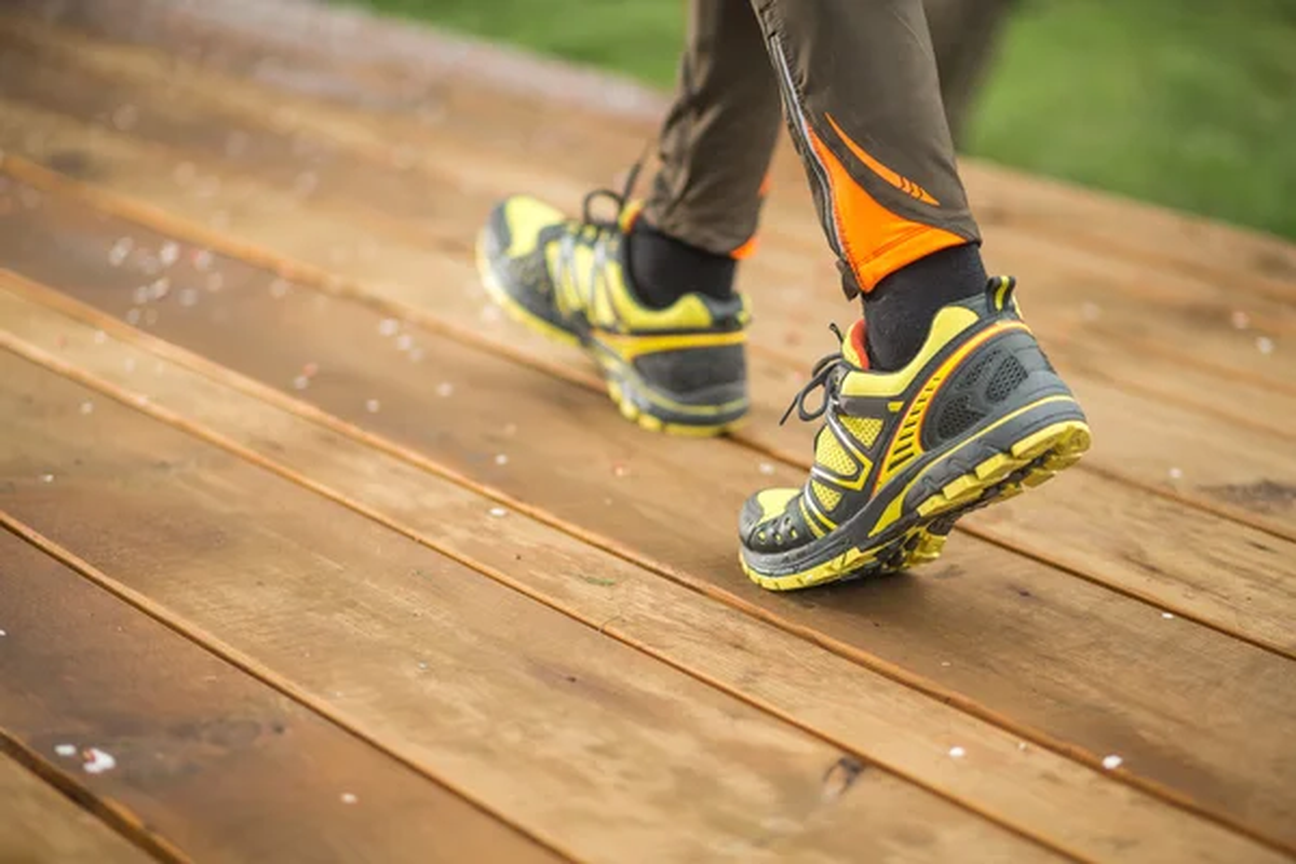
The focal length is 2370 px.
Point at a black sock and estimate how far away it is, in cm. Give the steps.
Location: (916, 303)
Edges: (869, 351), (975, 245)
Size in pixels = sqrt((975 - 869)^2 + (351 - 245)^2) = 150 px
Physical size ≈ 11.1 cm
Distance from the camera = focal length * physical size / size in pixels = 2370 * 11.1 / 150 = 175.4 cm
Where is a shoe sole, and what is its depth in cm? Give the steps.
Location: (949, 506)
Edges: (767, 588), (1087, 433)
Size in pixels = sqrt((1087 - 767)^2 + (588 - 433)^2) = 356 px
Physical size ≈ 26.2 cm
Distance from the camera = focal length * physical size / size in pixels = 2370 * 26.2 / 356 = 174.4 cm
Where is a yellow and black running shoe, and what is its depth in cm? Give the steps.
Location: (916, 446)
Edges: (748, 571), (1042, 351)
Size in pixels = sqrt((1042 - 748)^2 + (571 - 351)^2) = 367 px
Physical size ≈ 27.4 cm
Distance from the camera = focal length * physical size / size in pixels = 2370 * 27.4 / 367 = 176.9 cm
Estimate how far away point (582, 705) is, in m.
1.69
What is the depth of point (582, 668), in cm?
173.7
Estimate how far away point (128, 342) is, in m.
2.26
